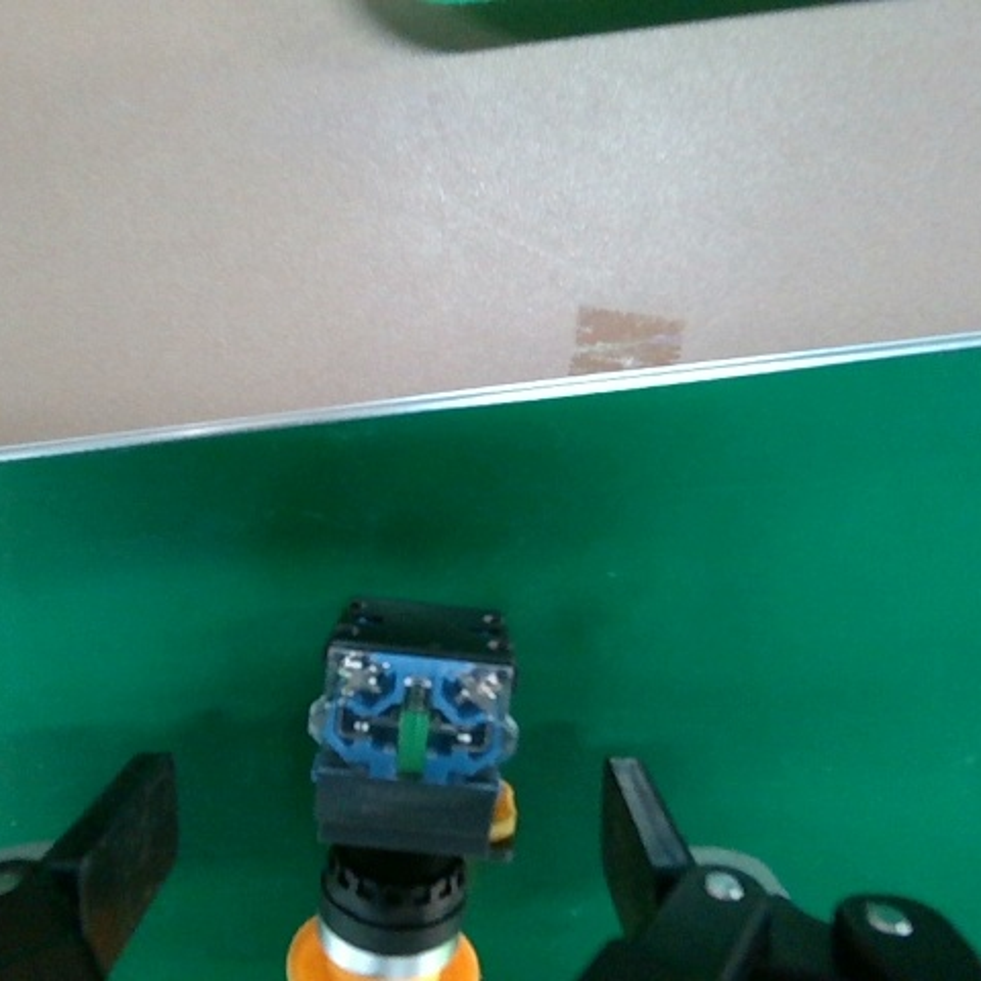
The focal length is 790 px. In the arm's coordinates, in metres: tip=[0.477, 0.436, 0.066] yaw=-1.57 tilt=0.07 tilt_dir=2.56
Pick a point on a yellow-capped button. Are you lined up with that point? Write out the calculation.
Yellow-capped button: at (409, 736)
Spot straight below the gripper: (396, 781)
Error right in the image ≈ 0.006 m
Error up in the image ≈ 0.026 m
Image right, in the arm's axes = (cos(yaw), sin(yaw)) = (cos(-1.57), sin(-1.57)) = (0.001, -1.000)
Image up, in the arm's axes = (-sin(yaw), cos(yaw)) = (1.000, 0.001)
Move = error right × image right + error up × image up = 0.006 × (0.001, -1.000) + 0.026 × (1.000, 0.001) = (0.026, -0.006) m
New position = tip + move = (0.477, 0.436) + (0.026, -0.006) = (0.503, 0.430) m
Distance to move = √(0.026² + (-0.006)²) = 0.027 m
Lined up (within 0.02 m)? 0.027 ≥ 0.02, so no
